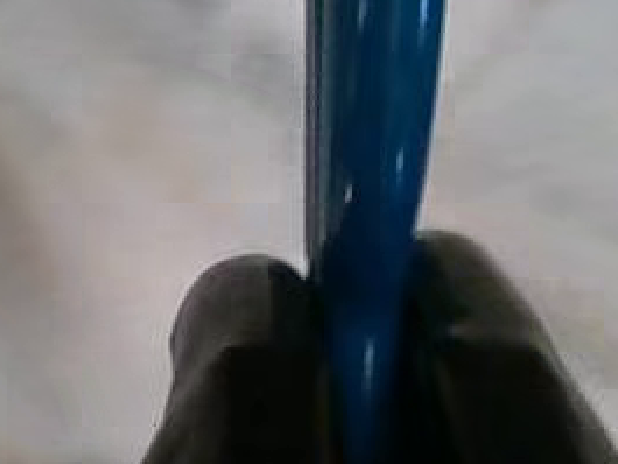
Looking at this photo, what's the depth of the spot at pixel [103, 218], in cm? 61.5
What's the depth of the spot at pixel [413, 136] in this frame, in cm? 7.5
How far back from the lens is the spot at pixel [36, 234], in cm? 61.0
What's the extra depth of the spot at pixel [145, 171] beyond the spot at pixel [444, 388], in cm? 55.2
